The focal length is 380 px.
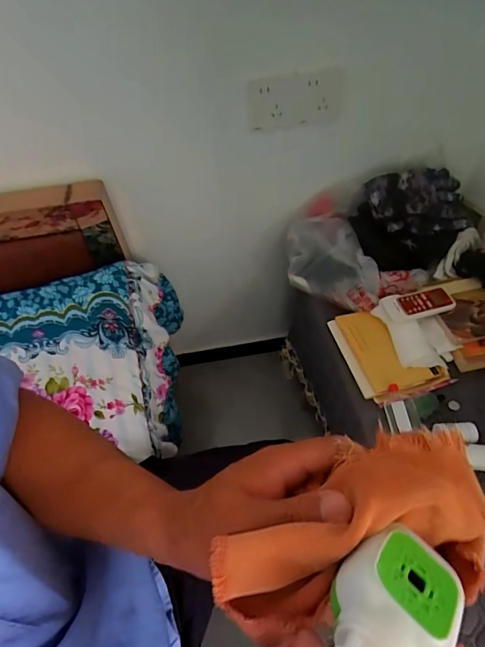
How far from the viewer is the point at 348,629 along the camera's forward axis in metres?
0.159

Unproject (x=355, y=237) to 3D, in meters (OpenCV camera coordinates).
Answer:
(0.239, -0.182, 0.803)

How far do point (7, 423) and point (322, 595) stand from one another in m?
0.259

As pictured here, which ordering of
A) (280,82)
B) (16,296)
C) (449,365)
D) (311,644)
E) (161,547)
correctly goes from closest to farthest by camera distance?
(311,644), (161,547), (280,82), (449,365), (16,296)

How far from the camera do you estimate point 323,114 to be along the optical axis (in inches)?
28.09

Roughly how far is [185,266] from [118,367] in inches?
18.06

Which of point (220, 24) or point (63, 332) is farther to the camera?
point (63, 332)

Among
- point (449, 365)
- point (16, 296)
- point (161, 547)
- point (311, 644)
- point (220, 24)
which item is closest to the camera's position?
point (311, 644)

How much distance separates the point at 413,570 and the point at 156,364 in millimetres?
684

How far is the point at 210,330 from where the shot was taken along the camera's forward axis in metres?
1.279

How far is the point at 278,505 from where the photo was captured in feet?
0.712

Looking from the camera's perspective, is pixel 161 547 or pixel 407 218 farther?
pixel 407 218

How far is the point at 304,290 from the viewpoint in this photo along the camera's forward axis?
821 millimetres

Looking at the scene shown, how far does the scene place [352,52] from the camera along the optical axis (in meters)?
0.596

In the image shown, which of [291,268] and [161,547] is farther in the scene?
[291,268]

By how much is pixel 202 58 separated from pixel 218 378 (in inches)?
41.83

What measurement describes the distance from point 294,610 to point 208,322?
1.080m

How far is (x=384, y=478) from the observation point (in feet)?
0.667

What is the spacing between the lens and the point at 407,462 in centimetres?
20.8

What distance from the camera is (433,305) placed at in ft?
2.387

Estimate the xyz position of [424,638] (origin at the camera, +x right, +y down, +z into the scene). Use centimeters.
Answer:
(7.4, 12.8, 15.5)

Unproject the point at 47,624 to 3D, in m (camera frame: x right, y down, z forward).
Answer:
(-0.123, 0.190, 0.241)

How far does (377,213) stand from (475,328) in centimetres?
28.7
